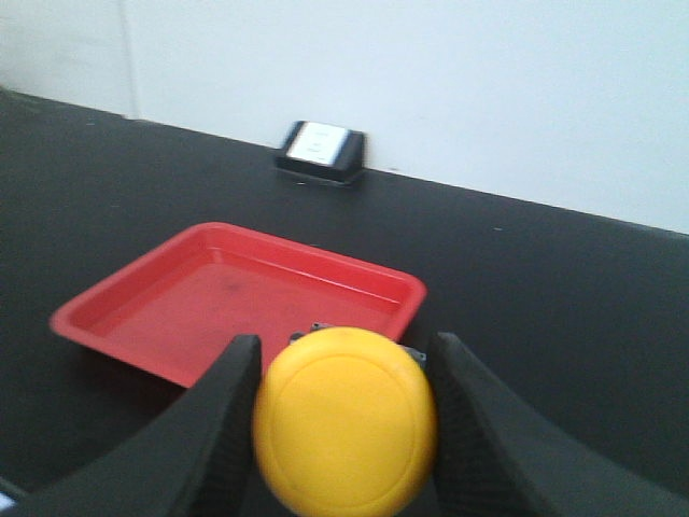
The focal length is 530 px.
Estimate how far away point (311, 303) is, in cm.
63.5
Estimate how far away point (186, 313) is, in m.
0.609
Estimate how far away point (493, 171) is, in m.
0.922
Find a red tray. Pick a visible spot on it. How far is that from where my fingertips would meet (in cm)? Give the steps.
Where the fingertips would meet: pixel (344, 374), depth: about 12.0 cm
Red tray: pixel (221, 280), depth: about 67.1 cm
Ahead = object depth - fingertip depth = 67.1 - 12.0 = 55.1 cm
Right of the fingertips: about -15.4 cm
Down from the fingertips: about 2.0 cm
Total distance = sqrt(ahead^2 + right^2 + down^2) = sqrt(55.1^2 + (-15.4)^2 + 2.0^2) = 57.2 cm
